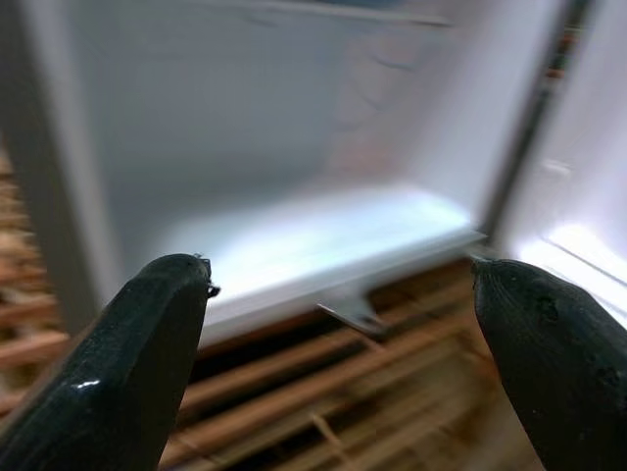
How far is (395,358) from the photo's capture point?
0.320m

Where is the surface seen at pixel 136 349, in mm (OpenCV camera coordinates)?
(-27, 19, 61)

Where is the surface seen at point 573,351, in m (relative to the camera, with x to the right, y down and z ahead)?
(0.043, 0.020, 0.065)

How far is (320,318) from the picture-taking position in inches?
13.33

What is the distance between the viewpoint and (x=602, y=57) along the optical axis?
311mm

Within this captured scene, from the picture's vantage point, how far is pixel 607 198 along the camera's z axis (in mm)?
318

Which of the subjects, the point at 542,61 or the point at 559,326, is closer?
the point at 559,326

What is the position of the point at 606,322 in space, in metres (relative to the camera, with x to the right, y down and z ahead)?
(0.049, 0.016, 0.066)

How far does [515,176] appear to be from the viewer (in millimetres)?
389

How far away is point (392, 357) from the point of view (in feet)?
1.018

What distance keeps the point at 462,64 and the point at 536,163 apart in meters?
0.125

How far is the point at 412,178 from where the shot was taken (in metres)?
0.486

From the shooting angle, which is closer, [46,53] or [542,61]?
[46,53]

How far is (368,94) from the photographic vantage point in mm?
503

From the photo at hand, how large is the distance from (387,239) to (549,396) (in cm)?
31.3

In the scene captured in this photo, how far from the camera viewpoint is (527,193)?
0.381 metres

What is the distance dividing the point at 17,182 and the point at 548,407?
0.221 metres

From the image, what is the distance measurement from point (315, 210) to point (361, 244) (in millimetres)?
73

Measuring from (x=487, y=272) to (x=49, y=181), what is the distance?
0.197m

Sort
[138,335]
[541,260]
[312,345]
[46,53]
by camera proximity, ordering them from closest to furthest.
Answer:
1. [138,335]
2. [46,53]
3. [312,345]
4. [541,260]

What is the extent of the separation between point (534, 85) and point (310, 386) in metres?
0.320

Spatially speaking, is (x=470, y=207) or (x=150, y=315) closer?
(x=150, y=315)

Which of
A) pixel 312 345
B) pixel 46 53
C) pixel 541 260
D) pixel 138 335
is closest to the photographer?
pixel 138 335
